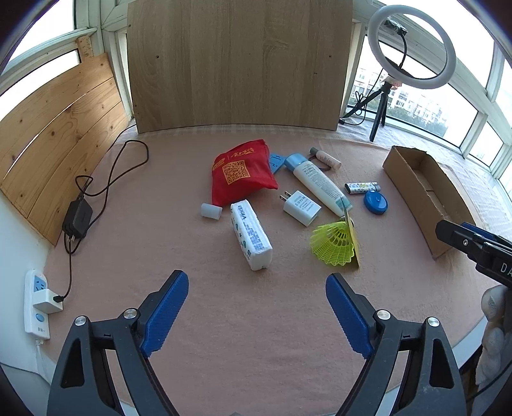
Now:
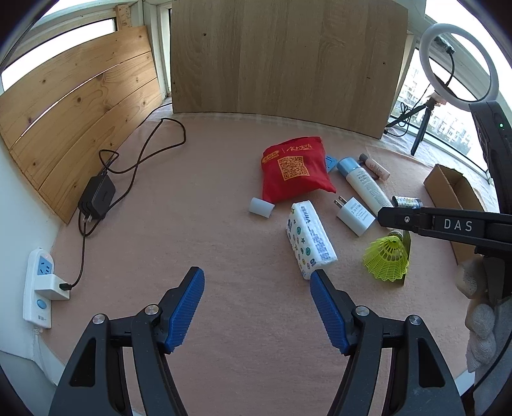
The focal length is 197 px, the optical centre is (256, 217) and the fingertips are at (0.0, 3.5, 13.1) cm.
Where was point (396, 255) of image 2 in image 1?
[346, 239]
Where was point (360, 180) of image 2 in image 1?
[305, 173]
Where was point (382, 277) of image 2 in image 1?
[332, 262]
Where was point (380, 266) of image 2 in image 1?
[330, 252]
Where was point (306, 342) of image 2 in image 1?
[259, 327]
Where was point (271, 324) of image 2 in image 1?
[225, 312]
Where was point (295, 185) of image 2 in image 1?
[239, 187]
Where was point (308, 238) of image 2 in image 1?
[244, 233]
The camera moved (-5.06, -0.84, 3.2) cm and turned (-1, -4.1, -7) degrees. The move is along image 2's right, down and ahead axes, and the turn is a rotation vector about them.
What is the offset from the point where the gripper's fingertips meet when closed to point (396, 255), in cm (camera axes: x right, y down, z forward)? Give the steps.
In image 1: (346, 239)
Lens distortion: too large to triangulate
Depth ~ 19.7 cm
Right of the camera ~ 17.3 cm
Down from the camera ~ 4.6 cm
Offset = (right, down, depth) - fingertips = (17.3, 4.6, 19.7) - (0.0, 3.5, 13.1) = (17.3, 1.1, 6.6) cm
Would closing now pinch that exact spot? no
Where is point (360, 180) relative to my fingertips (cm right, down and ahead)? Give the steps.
In image 1: (305, 173)
Lens distortion: too large to triangulate
Depth ~ 27.8 cm
Right of the camera ~ 16.4 cm
Down from the camera ~ -5.9 cm
Offset = (right, down, depth) - fingertips = (16.4, -5.9, 27.8) - (0.0, 3.5, 13.1) = (16.4, -9.4, 14.7) cm
Would closing now pinch that exact spot? no
